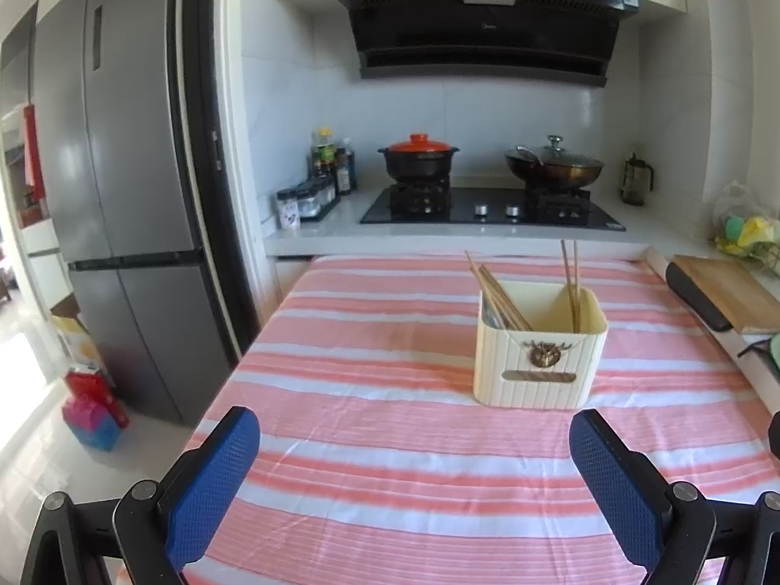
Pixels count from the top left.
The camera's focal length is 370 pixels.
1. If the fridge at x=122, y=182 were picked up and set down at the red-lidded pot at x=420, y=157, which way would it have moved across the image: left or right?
right
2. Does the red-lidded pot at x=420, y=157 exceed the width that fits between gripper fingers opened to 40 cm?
no
